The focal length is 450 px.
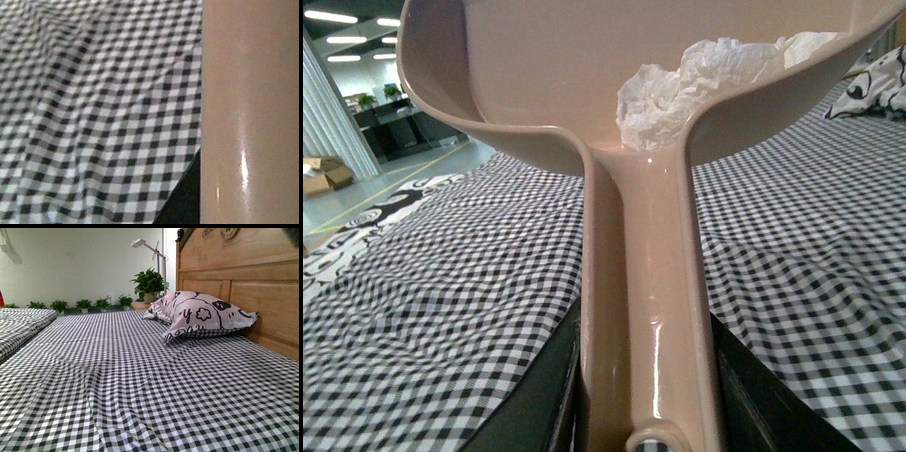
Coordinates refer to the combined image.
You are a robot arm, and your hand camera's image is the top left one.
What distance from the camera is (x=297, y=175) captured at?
0.224ft

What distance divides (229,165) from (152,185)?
0.39 metres

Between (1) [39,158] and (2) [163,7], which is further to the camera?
(2) [163,7]

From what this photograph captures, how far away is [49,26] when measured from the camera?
0.71 m

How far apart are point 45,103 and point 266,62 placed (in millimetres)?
526

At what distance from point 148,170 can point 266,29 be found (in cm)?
40.5

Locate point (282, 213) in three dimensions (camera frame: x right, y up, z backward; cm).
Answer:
(2.0, -1.5, -6.7)

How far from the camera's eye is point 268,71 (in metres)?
0.07

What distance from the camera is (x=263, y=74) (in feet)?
0.24

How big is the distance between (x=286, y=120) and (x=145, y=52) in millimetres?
540

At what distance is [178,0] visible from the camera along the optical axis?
0.67 meters

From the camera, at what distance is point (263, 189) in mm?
69

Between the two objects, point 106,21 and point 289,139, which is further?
point 106,21

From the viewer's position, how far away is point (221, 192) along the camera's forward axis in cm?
7.3

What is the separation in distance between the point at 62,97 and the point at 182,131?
183 mm

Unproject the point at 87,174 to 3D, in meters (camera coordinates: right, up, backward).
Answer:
(-0.062, -0.063, -0.483)

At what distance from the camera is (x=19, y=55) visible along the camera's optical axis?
70.0 cm

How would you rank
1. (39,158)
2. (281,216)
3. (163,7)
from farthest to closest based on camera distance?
(163,7) → (39,158) → (281,216)

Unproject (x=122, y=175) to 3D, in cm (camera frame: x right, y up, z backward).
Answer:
(-2.7, -6.5, -47.9)

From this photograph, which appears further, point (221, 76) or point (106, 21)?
point (106, 21)

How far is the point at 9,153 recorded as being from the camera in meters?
0.56

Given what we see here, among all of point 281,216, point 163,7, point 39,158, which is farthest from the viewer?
point 163,7
